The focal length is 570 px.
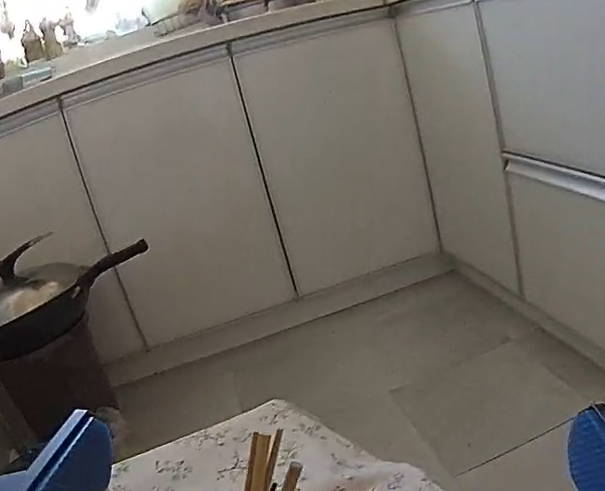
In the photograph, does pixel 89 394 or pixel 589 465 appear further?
pixel 89 394

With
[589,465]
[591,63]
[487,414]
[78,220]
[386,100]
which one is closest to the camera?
[589,465]

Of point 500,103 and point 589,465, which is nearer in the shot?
point 589,465

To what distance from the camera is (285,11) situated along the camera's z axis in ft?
4.031

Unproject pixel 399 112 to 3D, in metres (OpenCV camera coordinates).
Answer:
(0.236, -0.330, 1.369)

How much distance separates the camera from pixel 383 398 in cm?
111.6

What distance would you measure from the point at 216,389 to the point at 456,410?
22.71 inches

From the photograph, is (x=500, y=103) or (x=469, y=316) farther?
(x=469, y=316)

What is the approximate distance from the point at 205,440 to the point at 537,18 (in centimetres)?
77.5

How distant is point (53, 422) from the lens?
109.4 centimetres

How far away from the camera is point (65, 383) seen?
107.5 centimetres

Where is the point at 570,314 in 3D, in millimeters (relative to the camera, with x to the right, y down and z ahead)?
(499, 129, 979)

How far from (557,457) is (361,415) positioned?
1.308ft

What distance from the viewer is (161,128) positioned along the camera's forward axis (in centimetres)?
125.0

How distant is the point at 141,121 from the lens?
1.234 m

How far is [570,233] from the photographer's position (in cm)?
89.9

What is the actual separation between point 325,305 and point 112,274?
549 mm

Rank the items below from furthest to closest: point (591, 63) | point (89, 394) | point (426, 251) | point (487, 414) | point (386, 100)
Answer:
point (426, 251), point (386, 100), point (89, 394), point (487, 414), point (591, 63)

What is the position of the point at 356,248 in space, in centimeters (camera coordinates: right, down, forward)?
(13.8, 0.7, 145.4)

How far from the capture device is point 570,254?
3.017 feet

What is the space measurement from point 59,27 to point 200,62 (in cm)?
77.8

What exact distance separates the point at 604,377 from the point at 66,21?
5.963ft

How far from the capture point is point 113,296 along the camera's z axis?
4.359 feet
